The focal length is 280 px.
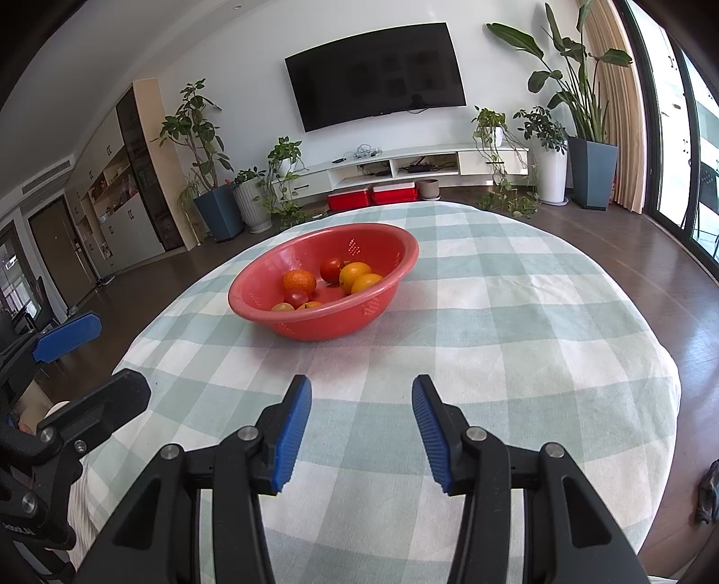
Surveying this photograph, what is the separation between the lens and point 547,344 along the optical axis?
0.188 m

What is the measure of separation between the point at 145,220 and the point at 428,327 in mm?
3809

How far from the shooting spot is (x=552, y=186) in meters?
1.486

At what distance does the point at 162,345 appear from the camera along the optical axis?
31.2 cm

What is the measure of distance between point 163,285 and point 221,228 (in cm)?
79.3

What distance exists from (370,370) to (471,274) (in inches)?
6.44

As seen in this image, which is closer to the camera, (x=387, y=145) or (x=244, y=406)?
(x=244, y=406)

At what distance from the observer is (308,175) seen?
1949 mm

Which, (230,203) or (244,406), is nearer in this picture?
(244,406)

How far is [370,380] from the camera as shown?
0.687 feet

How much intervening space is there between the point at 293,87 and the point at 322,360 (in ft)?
7.960

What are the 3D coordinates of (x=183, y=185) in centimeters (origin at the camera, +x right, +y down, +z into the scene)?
(-202.9, -144.6, 241.3)

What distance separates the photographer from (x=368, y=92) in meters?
1.626

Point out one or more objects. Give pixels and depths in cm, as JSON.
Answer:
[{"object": "cloth", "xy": [494, 315], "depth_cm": 23.2}, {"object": "bowl", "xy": [333, 325], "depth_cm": 22.4}]

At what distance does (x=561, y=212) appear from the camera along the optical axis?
4.869ft

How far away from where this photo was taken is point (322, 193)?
2222 millimetres

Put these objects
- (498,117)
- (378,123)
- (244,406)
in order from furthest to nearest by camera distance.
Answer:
1. (378,123)
2. (498,117)
3. (244,406)

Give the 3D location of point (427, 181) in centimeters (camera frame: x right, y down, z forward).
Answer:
(51.4, -102.5, 193.6)
